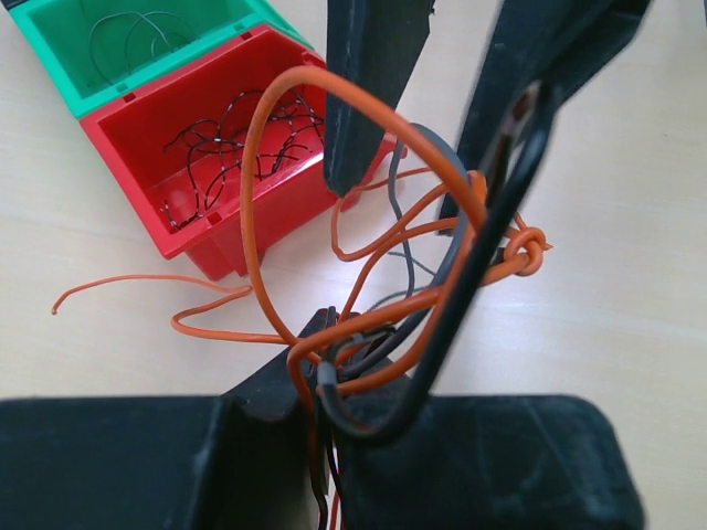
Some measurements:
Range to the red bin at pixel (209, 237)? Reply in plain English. Along the camera's viewing axis, the red bin at pixel (209, 237) is 0.25 m out.
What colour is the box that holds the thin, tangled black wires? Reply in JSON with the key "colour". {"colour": "red"}
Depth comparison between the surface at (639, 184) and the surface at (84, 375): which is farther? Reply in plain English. Of the pair the surface at (639, 184) and the surface at (84, 375), the one farther out is the surface at (639, 184).
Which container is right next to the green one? The red box.
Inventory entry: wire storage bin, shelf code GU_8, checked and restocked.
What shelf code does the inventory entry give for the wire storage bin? The shelf code is GU_8.
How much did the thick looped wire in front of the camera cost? Can't tell from a photo.
